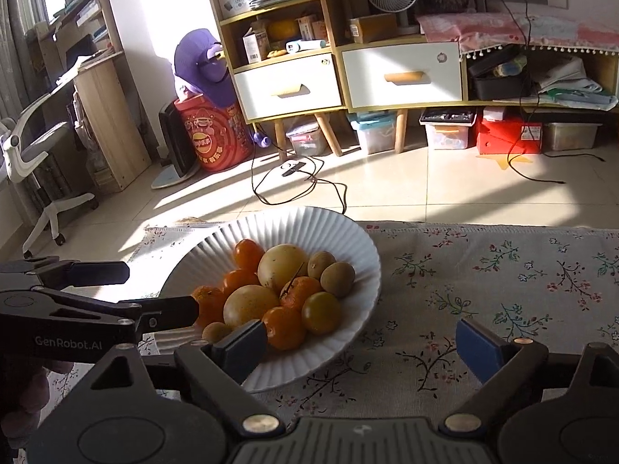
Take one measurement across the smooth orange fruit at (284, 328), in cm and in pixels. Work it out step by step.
Physical size ~ 3.1 cm
Edges: (278, 306), (290, 349)
Apparent size = sqrt((290 - 278)**2 + (349 - 306)**2) = 45 px
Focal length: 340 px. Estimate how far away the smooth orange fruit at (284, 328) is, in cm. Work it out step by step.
Depth = focal length * physical size / apparent size = 340 * 3.1 / 45 = 23.4 cm
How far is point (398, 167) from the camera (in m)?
1.076
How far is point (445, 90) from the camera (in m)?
0.940
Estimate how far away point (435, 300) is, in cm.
27.3
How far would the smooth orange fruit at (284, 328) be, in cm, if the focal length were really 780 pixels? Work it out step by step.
Depth = focal length * physical size / apparent size = 780 * 3.1 / 45 = 53.7 cm
